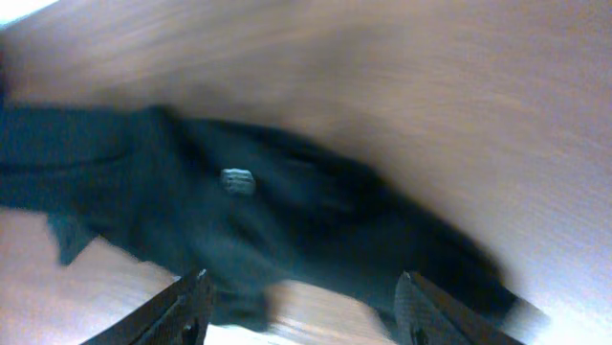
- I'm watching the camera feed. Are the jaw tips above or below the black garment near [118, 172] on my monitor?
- Below.
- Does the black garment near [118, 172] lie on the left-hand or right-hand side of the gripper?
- Left.
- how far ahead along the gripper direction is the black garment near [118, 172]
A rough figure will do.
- 219 millimeters.
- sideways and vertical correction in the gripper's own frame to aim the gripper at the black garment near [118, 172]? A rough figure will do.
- Left 195 millimeters, then down 63 millimeters.
